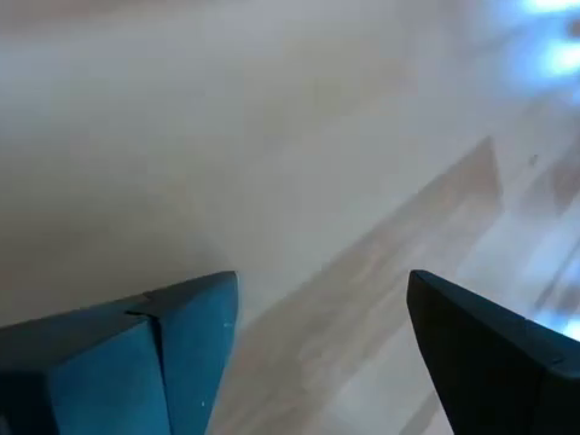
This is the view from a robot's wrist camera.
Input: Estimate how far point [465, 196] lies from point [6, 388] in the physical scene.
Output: ~208 millimeters
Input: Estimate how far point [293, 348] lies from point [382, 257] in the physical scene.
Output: ~55 millimeters
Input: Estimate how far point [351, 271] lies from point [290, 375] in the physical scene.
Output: ~44 millimeters
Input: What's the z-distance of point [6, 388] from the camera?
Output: ~35 millimeters
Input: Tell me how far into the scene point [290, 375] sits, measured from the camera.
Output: ~135 millimeters
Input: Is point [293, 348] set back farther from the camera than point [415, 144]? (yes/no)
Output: No
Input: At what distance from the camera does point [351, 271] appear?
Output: ~152 millimeters
